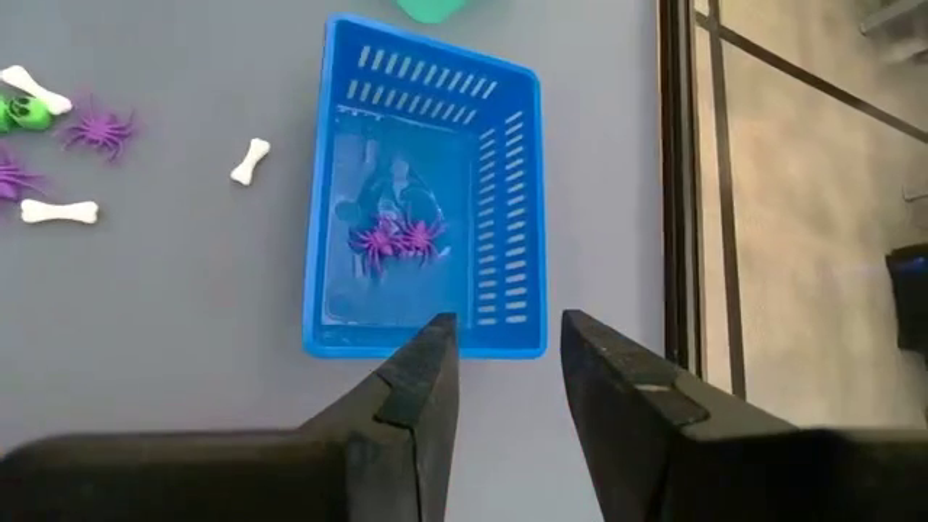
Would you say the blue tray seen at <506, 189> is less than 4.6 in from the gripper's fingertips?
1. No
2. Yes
1
